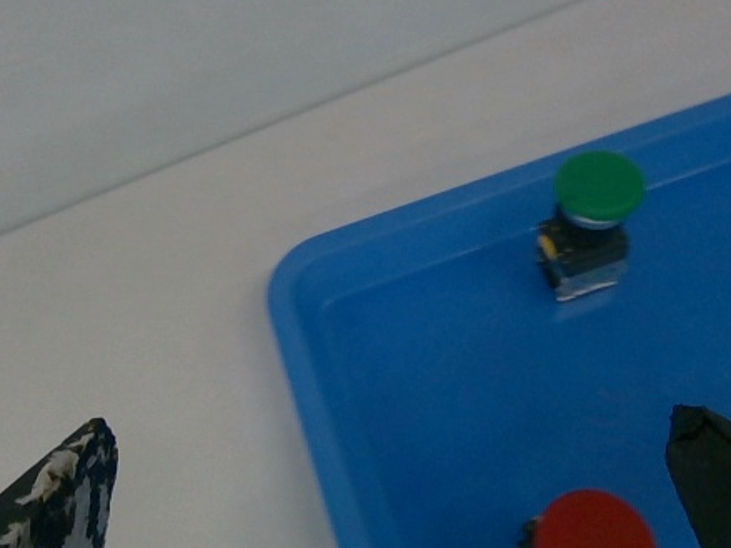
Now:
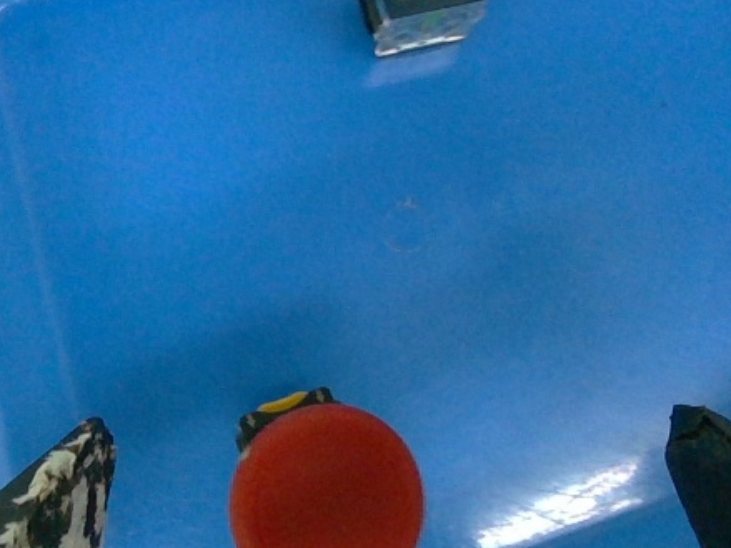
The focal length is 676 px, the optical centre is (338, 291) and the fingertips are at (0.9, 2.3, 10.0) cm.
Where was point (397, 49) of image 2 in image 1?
[573, 295]
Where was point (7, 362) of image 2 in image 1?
[366, 506]
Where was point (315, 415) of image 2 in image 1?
[577, 495]
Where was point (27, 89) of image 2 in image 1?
[345, 347]
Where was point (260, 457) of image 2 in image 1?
[548, 519]
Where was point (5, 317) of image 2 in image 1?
[359, 478]
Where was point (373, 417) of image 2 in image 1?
[614, 498]
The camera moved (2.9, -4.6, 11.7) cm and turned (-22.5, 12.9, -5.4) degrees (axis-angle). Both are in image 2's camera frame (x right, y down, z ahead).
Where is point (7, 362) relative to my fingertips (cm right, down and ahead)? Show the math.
Same point in image 1: (366, 506)
Lens distortion: small
Without the rotation = (366, 506) rotated by (22.5, -12.9, 5.4) degrees = (205, 229)
Shift in x = 205 − 7 = 198 px
Pixels from centre = 205 − 338 = -133 px
Depth = (focal length × move right − pixels from centre × move ahead) ÷ shift = (676 × 2.9 − (-133) × 11.7) ÷ 198 = (1960.4 − (-1556.1)) ÷ 198 = 3516.5 ÷ 198 = 17.8 cm
Right of the camera = (x − centre x) × depth ÷ focal length = (7 − 338) × 17.8 ÷ 676 = -8.7 cm
Down from the camera = (y − centre y) × depth ÷ focal length = (362 − 291) × 17.8 ÷ 676 = 1.9 cm
From the fingertips = (right, down, depth) − fingertips = (-8.7, 1.9, 17.8) − (0.9, 2.3, 10.0) = (-9.6, -0.4, 7.8) cm
Would closing now pinch that exact spot? no
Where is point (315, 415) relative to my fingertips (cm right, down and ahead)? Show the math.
Same point in image 1: (577, 495)
Lens distortion: small
Without the rotation = (577, 495) rotated by (22.5, -12.9, 5.4) degrees = (402, 232)
Shift in y = 232 − 415 = -183 px
Pixels from centre = 232 − 291 = -59 px
Depth = (focal length × move down − pixels from centre × move ahead) ÷ shift = (676 × (-4.6) − (-59) × 11.7) ÷ (-183) = (-3109.6 − (-690.3)) ÷ (-183) = -2419.3 ÷ (-183) = 13.2 cm
Right of the camera = (x − centre x) × depth ÷ focal length = (315 − 338) × 13.2 ÷ 676 = -0.4 cm
Down from the camera = (y − centre y) × depth ÷ focal length = (415 − 291) × 13.2 ÷ 676 = 2.4 cm
From the fingertips = (right, down, depth) − fingertips = (-0.4, 2.4, 13.2) − (0.9, 2.3, 10.0) = (-1.3, 0.1, 3.2) cm
Would closing now pinch that exact spot? no
